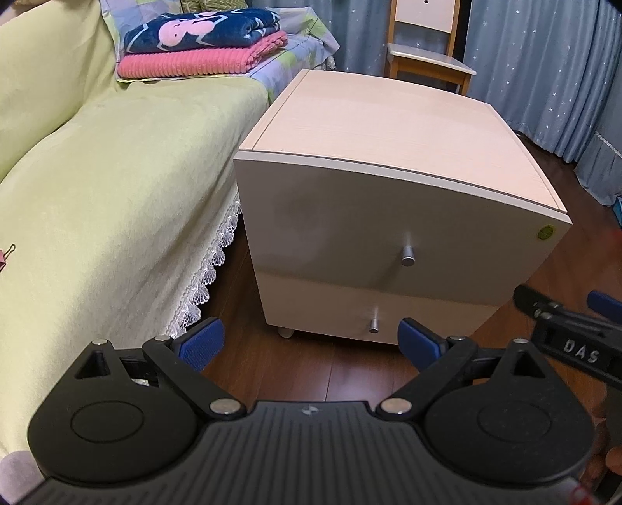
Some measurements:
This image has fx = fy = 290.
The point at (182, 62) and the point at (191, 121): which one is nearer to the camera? The point at (191, 121).
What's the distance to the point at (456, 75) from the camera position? About 97.0 cm.
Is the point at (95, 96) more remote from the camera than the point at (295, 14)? Nope.
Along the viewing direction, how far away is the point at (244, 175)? About 29.3 cm.
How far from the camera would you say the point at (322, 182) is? About 28.5 cm.
